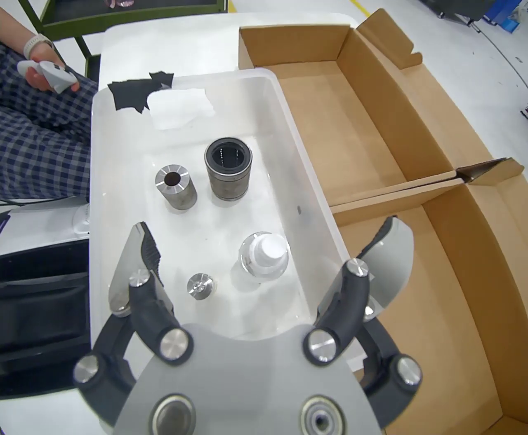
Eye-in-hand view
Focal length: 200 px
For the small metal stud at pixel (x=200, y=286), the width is 2.5 centimetres.
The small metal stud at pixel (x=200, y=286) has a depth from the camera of 18.9 centimetres.
